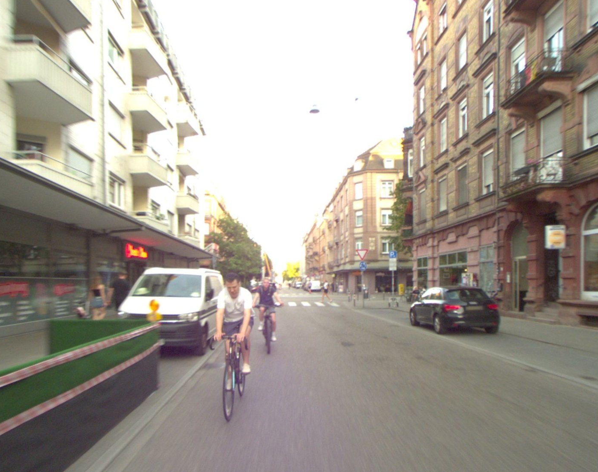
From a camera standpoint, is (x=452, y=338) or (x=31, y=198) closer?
(x=31, y=198)

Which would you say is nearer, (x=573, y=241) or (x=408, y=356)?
(x=408, y=356)

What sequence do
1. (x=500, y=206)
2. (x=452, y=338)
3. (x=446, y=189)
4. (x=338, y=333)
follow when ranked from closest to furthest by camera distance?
(x=452, y=338)
(x=338, y=333)
(x=500, y=206)
(x=446, y=189)

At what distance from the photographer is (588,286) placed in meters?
13.0

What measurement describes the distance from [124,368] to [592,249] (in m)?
14.3

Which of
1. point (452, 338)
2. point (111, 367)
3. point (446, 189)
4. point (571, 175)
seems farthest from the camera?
point (446, 189)

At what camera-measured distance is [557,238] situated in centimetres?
1326

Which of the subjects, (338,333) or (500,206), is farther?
(500,206)

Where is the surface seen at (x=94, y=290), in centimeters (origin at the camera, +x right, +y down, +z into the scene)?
(-632, 168, 1139)

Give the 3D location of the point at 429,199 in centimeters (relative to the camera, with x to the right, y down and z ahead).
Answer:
(786, -206, 2536)

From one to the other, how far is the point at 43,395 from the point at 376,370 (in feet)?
19.4

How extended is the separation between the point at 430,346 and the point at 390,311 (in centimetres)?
1246

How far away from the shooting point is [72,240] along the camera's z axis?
12617 mm

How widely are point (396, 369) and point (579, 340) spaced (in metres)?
6.49

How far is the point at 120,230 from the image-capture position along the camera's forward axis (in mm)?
13970

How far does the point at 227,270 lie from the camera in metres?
59.9

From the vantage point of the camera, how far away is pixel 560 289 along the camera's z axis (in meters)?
14.6

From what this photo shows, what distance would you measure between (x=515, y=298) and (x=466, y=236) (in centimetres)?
486

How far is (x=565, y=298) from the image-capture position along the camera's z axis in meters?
13.2

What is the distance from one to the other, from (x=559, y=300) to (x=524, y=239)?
126 inches

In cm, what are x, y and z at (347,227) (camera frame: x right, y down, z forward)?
(634, -85, 5562)

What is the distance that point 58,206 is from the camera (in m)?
9.43

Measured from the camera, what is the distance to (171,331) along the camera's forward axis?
7.56m
